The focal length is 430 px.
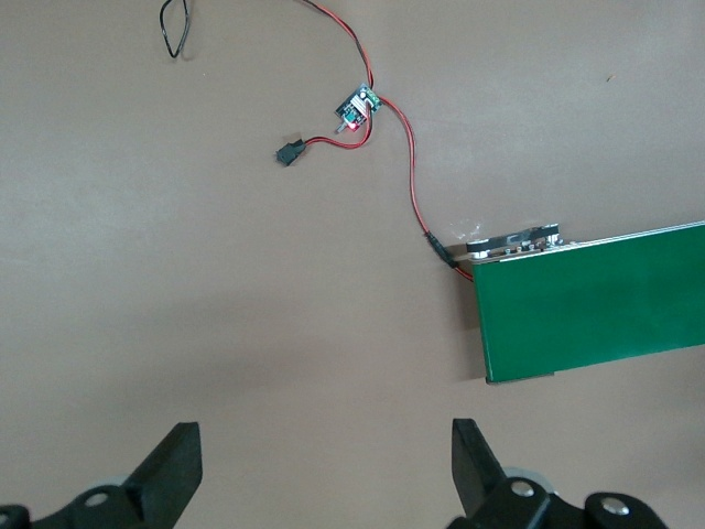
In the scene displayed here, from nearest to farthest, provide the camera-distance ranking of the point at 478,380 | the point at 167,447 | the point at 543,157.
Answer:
the point at 167,447 → the point at 543,157 → the point at 478,380

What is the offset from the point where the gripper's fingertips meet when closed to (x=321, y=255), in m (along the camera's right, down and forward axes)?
(-0.036, -0.081, 0.400)

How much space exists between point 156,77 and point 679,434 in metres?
0.863

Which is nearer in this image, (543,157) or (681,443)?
(543,157)

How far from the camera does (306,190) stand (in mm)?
552

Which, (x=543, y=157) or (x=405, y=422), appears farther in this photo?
(x=405, y=422)

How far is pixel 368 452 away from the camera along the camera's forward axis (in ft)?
1.986

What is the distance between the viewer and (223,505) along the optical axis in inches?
24.12

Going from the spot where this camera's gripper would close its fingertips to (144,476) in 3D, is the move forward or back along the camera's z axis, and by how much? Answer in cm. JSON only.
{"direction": "back", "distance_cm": 4.9}

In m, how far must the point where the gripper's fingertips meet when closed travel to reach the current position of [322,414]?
0.456

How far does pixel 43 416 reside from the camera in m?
0.588

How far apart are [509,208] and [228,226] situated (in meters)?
0.369

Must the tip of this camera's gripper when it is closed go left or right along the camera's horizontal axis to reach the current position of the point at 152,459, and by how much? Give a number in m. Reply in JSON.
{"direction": "left", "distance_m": 0.049}

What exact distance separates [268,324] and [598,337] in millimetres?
416

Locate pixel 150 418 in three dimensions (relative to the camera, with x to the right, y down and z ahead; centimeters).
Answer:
(-28.7, 20.8, 59.2)

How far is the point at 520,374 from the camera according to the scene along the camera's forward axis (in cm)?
51.8

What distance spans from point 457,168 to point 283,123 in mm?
230

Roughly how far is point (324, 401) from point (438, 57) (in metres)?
0.476

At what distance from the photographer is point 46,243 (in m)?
0.554

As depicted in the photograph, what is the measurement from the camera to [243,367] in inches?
22.99

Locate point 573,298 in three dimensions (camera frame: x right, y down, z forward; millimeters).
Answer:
(259, 34, 506)

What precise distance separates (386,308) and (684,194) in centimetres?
42.4

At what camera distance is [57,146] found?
53.7 cm

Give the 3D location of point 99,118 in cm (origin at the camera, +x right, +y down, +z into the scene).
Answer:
(-32.3, -19.0, 53.3)

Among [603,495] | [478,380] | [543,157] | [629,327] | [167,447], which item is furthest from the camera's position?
[478,380]

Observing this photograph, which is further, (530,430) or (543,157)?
(530,430)

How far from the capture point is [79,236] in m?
0.554
